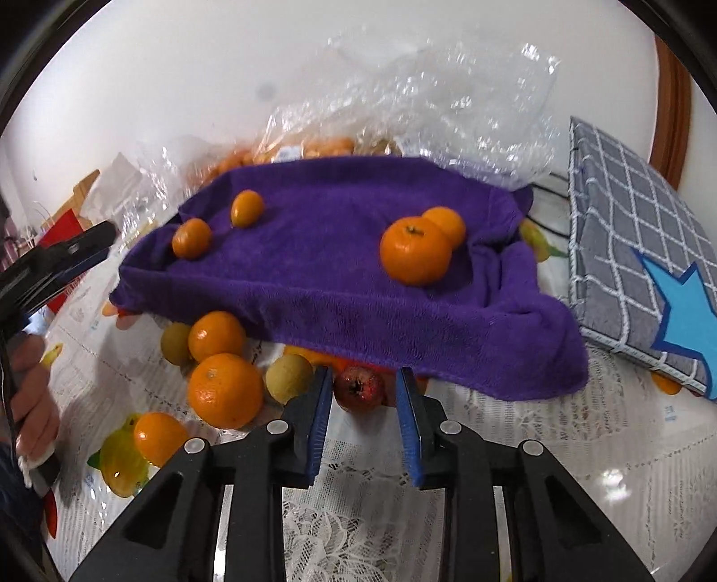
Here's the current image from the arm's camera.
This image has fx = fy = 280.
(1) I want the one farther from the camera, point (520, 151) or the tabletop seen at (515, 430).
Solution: Point (520, 151).
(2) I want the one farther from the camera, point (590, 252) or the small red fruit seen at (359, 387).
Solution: Point (590, 252).
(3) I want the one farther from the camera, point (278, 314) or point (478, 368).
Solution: Point (278, 314).
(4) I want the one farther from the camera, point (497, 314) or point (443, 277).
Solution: Point (443, 277).
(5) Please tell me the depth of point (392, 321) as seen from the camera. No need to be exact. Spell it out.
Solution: Twelve centimetres.
